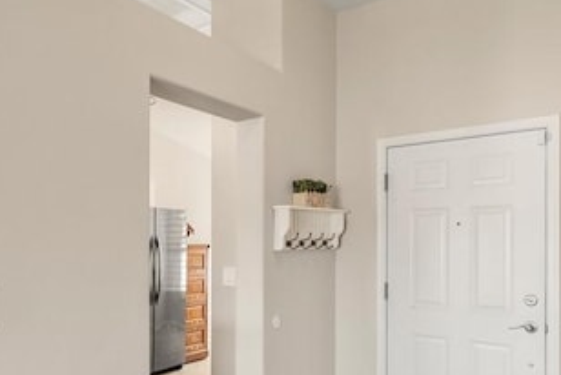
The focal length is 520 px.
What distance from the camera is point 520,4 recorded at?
3.41m

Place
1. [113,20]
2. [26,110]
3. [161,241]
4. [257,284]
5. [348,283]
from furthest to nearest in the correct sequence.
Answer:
[161,241] > [348,283] > [257,284] > [113,20] > [26,110]

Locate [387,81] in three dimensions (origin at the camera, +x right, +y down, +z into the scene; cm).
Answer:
(71, -71, 381)

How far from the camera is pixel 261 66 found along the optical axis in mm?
3218

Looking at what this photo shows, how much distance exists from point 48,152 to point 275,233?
5.22 feet

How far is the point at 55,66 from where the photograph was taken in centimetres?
199

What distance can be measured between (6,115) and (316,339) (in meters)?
2.51

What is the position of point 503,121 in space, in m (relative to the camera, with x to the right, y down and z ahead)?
(1.32, -0.38, 3.37)

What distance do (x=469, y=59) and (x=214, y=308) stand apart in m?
2.30

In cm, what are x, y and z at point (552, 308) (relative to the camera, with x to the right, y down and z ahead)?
(153, 71, 311)

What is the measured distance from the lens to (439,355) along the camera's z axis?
3.44 meters

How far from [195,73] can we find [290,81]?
940mm

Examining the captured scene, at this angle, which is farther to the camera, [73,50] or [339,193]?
[339,193]

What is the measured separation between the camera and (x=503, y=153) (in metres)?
3.36

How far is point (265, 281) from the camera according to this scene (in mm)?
3123

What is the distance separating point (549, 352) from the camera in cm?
309

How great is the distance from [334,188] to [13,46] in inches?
98.2

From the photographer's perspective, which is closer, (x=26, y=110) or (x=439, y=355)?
(x=26, y=110)

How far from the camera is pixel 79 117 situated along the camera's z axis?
6.77ft

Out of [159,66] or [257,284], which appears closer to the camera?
[159,66]

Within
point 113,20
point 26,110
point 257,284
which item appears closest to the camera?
point 26,110

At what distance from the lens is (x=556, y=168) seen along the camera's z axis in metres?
3.19

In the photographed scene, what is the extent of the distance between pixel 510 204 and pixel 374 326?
1.18m
